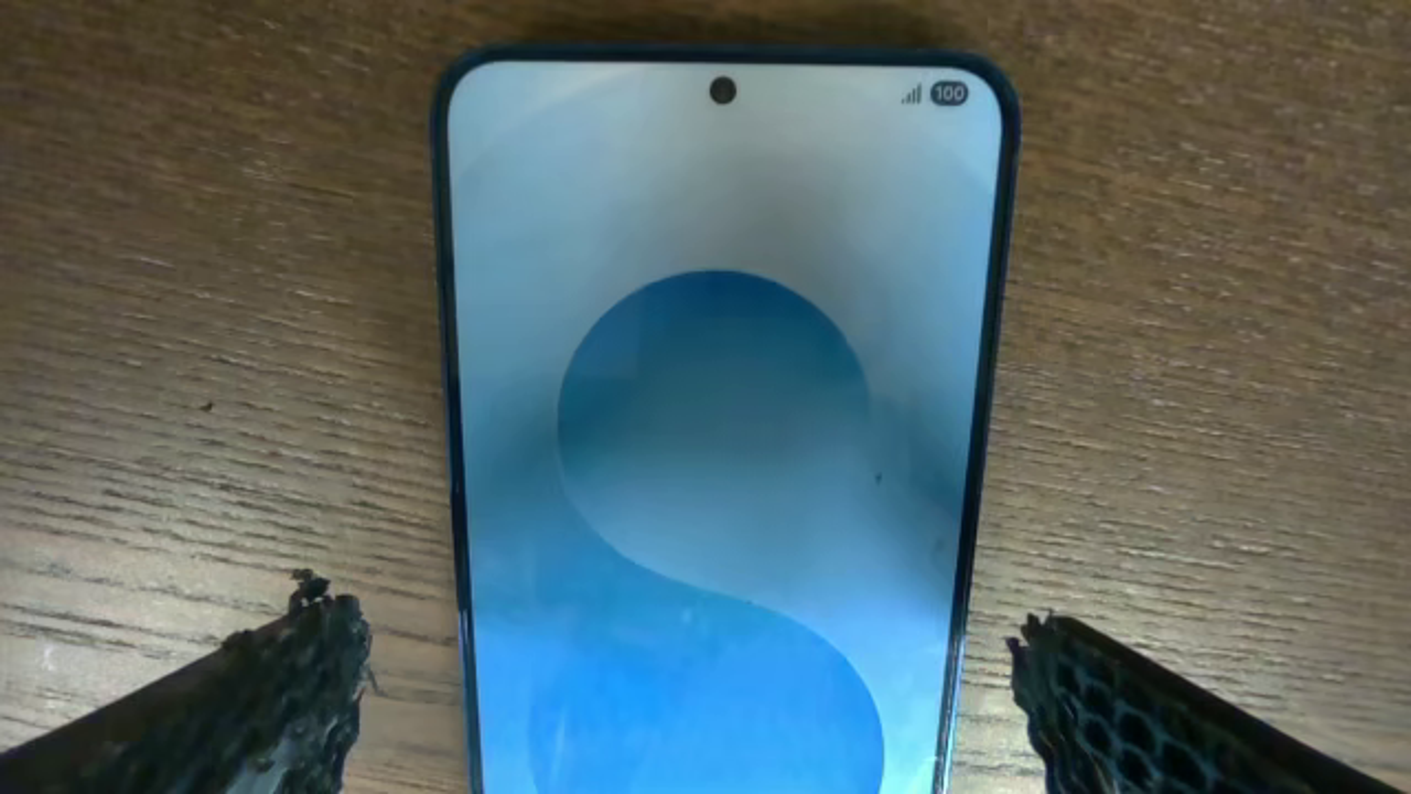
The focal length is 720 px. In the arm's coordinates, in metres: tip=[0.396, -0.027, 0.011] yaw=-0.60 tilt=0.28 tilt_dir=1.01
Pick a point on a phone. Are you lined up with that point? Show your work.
Phone: at (722, 210)
Spot straight below the gripper: (703, 606)
Gap right in the picture ≈ 0.002 m
Gap up in the picture ≈ 0.058 m
Picture right, in the arm's axes = (cos(yaw), sin(yaw)) = (cos(-0.60), sin(-0.60)) = (0.825, -0.565)
Picture up, in the arm's axes = (-sin(yaw), cos(yaw)) = (0.565, 0.825)
Move = gap right * picture right + gap up * picture up = 0.002 * (0.825, -0.565) + 0.058 * (0.565, 0.825) = (0.034, 0.047) m
Goal = tip + move = (0.396, -0.027) + (0.034, 0.047) = (0.430, 0.020) m
Distance to move = sqrt(0.034^2 + 0.047^2) = 0.058 m
Lined up (within 0.02 m)? 0.058 >= 0.02, so no
